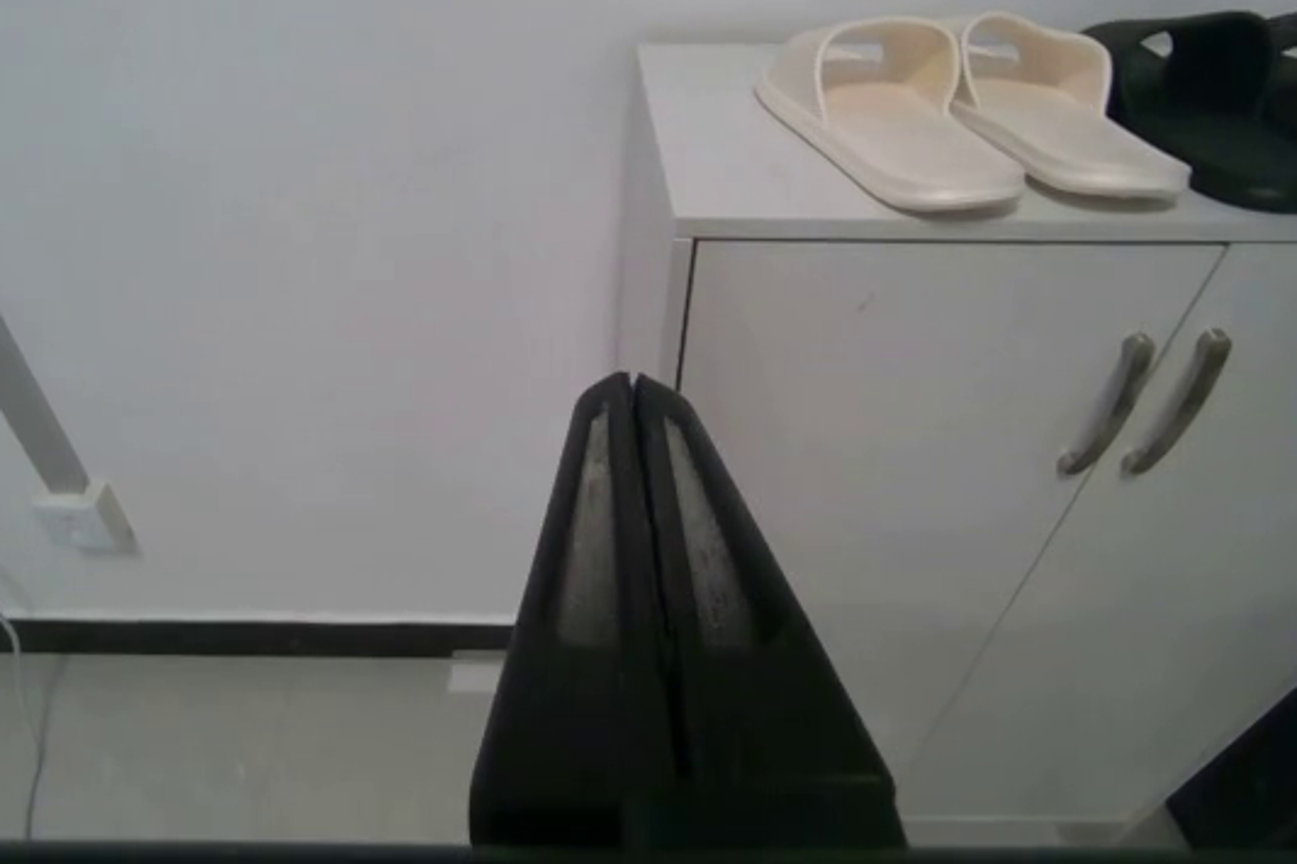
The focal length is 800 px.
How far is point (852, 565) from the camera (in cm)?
46.6
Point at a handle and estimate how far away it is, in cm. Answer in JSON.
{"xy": [1215, 344], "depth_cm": 36.0}
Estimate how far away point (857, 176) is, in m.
0.34
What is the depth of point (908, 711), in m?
0.59
